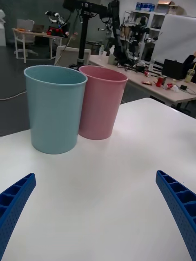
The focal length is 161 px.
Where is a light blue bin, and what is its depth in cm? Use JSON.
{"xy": [52, 110], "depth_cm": 39.9}
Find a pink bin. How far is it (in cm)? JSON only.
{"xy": [101, 101], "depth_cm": 49.3}
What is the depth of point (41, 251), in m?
0.279
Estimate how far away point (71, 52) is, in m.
1.831
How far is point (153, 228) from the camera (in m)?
0.345
